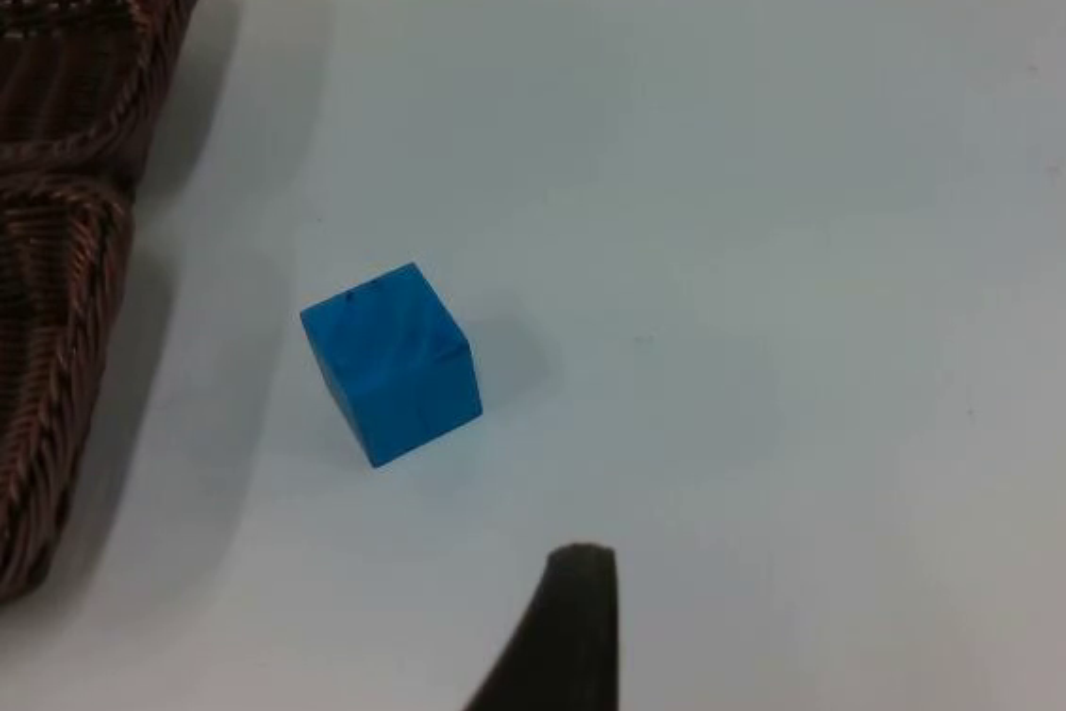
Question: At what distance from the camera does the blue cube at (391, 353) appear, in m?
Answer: 0.426 m.

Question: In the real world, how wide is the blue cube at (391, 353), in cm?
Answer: 5.3 cm.

